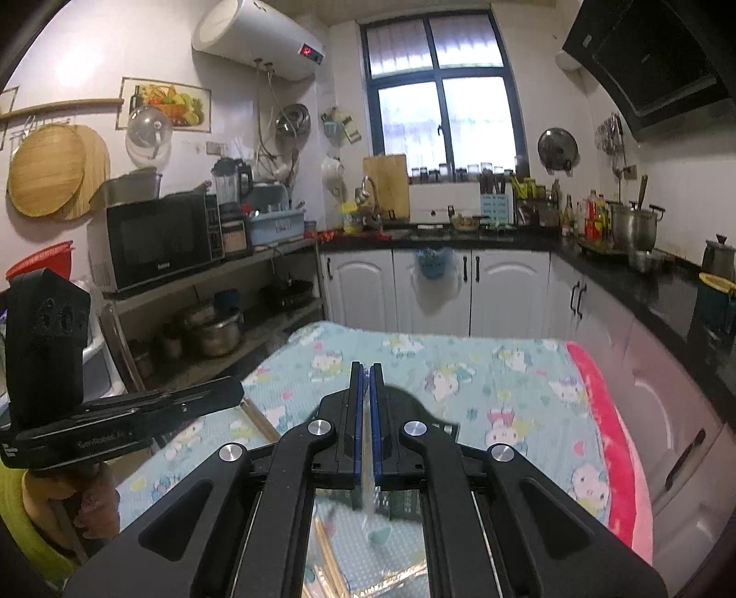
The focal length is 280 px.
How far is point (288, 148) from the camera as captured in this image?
166.6 centimetres

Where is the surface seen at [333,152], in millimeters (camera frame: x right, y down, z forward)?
(-232, -1086, 1850)

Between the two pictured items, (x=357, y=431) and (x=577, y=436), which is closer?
(x=357, y=431)

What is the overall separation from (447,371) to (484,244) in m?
0.92

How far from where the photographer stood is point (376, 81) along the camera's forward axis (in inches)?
69.58

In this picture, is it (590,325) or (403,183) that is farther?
(403,183)

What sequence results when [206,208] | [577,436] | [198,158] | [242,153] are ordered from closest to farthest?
1. [577,436]
2. [206,208]
3. [198,158]
4. [242,153]

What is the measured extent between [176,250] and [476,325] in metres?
1.42

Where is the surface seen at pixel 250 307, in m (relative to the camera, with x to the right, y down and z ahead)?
(-0.676, 0.032, 1.559)

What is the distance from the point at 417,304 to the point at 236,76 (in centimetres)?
179.6

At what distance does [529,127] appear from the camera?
4.554 feet

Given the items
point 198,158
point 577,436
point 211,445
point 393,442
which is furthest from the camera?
point 198,158

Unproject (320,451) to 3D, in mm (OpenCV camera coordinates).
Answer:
(-13, 43, 72)

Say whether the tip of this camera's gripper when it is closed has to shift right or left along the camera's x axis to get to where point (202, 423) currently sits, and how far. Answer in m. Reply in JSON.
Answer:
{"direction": "left", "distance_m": 0.327}

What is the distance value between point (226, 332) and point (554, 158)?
6.899 feet

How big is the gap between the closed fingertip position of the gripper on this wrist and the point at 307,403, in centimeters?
44.2

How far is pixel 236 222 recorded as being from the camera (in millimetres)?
1045

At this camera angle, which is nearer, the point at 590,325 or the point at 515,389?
the point at 515,389

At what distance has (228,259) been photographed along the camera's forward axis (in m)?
1.03

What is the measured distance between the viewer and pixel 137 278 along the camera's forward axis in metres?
0.66

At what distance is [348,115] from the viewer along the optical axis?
5.919 feet

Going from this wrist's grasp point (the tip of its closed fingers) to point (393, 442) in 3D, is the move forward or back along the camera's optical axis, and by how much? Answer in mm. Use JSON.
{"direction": "back", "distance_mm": 53}

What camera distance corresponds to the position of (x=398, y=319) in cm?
158.8

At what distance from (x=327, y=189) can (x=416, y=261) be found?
2.852 ft

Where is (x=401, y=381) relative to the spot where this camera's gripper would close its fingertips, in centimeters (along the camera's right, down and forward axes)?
(7.3, 12.7, 43.9)

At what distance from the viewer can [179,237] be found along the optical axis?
30.93 inches

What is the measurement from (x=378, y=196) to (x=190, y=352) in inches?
60.37
